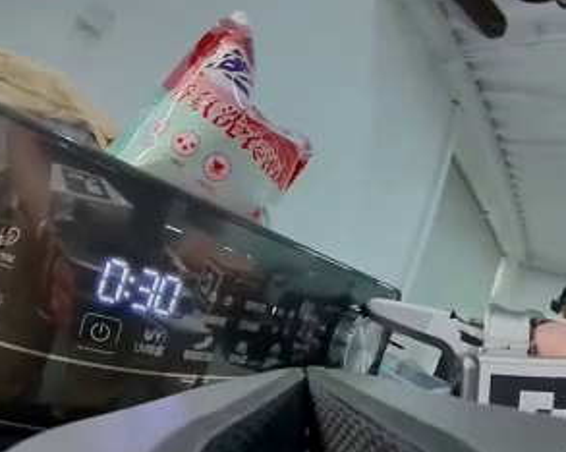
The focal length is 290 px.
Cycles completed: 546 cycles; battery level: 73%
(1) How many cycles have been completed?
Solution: 546 cycles
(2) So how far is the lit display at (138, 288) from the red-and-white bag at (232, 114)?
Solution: Estimated: 18.3 cm.
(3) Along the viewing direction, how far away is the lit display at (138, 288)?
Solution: It's roughly 13.0 cm from the lens.
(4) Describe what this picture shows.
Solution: A gripper is close to a dark appliance panel with glowing white digits and a round knob, with a soft pouch with red lettering standing on top and pale walls behind.
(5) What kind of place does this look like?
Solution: Indoors, in a room with pale walls
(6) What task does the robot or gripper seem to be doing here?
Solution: It seems to be operating the control panel of an appliance, probably a washing machine.
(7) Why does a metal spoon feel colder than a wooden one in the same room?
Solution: Metal conducts heat away from your hand faster than wood does.
